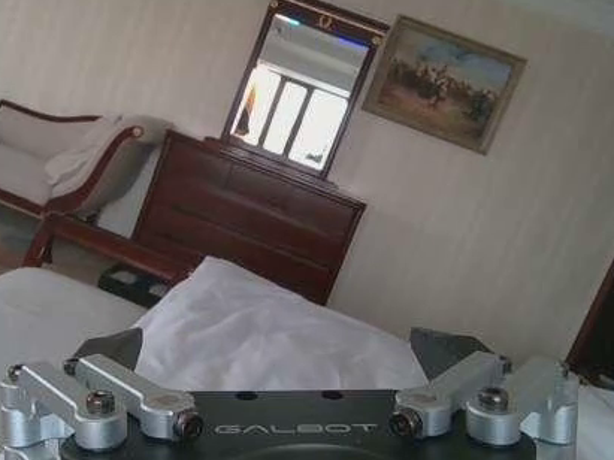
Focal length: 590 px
quick q: the surface at (241, 241) under 200 centimeters from the cam? Reply YES or NO.
=> NO
If I'm looking through this camera, how far away is the dresser near (253, 214)? [cm]
=> 323 centimeters
Tell me how far it is between the dresser near (253, 214) and the white duvet near (259, 324). [cm]
=> 187 centimeters
Could you estimate how far the surface at (217, 38) is from the camera? [cm]
=> 354 centimeters
